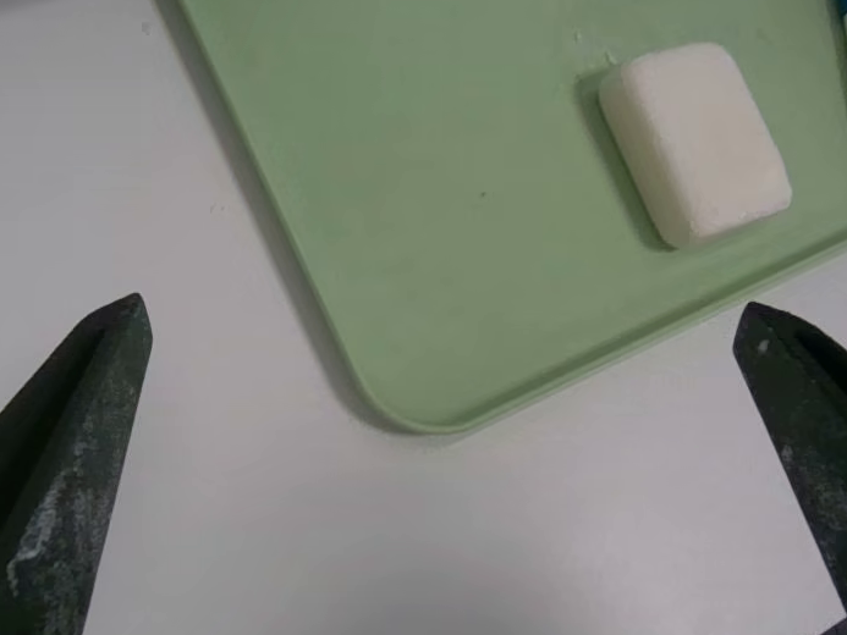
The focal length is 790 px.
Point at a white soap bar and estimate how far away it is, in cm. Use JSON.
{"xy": [682, 114], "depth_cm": 33.5}
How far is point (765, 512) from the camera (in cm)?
33.3
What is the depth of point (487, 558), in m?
0.30
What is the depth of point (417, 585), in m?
0.29
